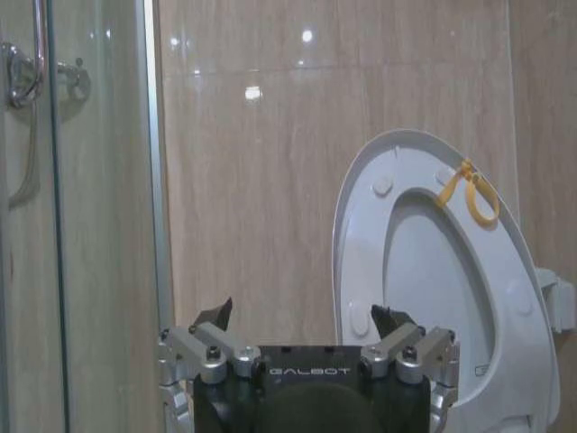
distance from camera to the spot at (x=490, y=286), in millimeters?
534 mm
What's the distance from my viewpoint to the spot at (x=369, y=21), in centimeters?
88.6 cm
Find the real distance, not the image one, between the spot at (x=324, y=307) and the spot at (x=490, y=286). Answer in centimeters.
40.1 cm
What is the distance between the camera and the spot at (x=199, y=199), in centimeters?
82.1 cm
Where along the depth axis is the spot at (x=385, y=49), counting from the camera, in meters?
0.887 m
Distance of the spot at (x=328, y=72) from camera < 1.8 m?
Yep
